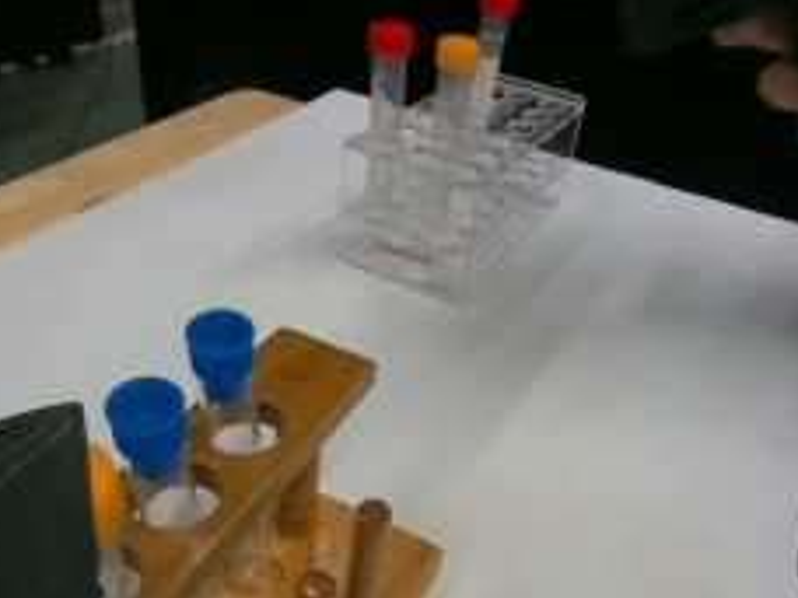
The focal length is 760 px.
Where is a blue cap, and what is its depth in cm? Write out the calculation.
Position in the image: (145, 403)
Endpoints: (141, 378), (154, 479)
Span in the image = sqrt((154 - 141)**2 + (479 - 378)**2) = 102 px
Real span ~ 2.2 cm
Depth = focal length * real span / span in the image = 760 * 2.2 / 102 = 16.4 cm
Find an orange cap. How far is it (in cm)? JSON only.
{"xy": [456, 50], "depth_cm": 37.3}
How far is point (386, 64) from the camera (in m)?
0.370
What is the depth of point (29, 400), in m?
0.331
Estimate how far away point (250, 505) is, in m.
0.189
